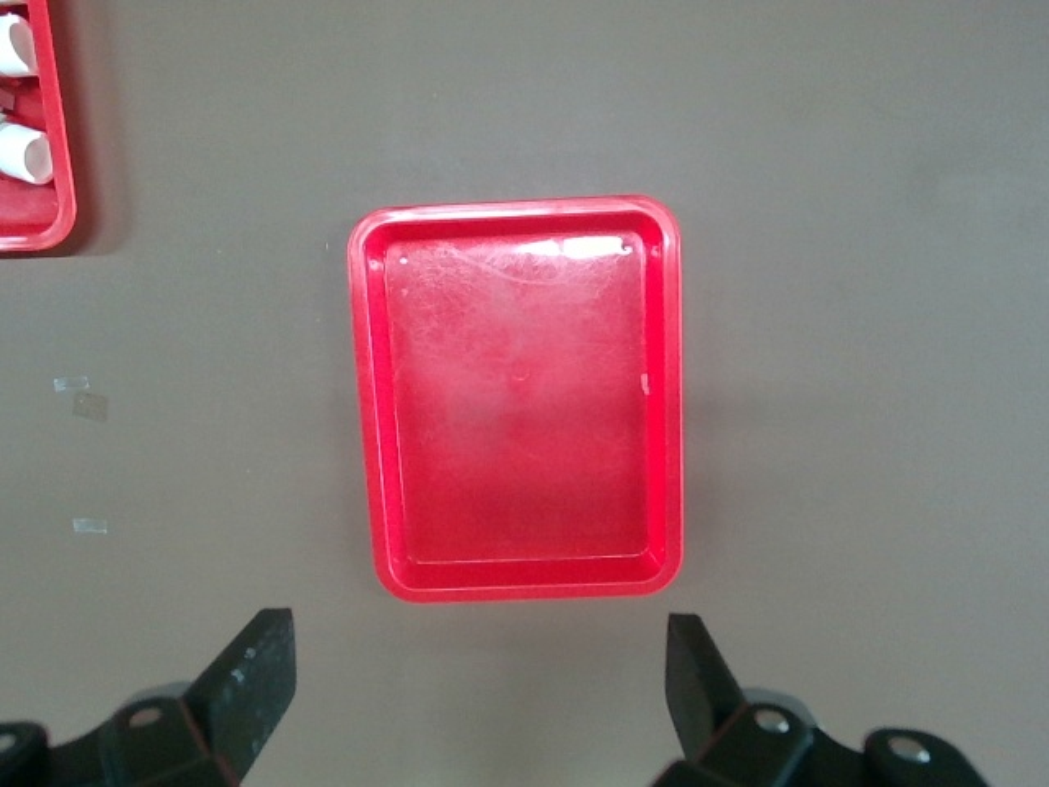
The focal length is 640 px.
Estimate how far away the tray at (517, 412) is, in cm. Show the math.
Actual size: about 33.2 cm
Edge pixels: (512, 204), (531, 599)
Size in the image = sqrt((531 - 512)^2 + (599 - 204)^2) = 395 px
Depth = focal length * actual size / size in the image = 640 * 33.2 / 395 = 53.8 cm
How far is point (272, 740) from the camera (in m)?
0.606
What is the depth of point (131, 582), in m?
0.584
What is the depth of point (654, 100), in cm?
51.0
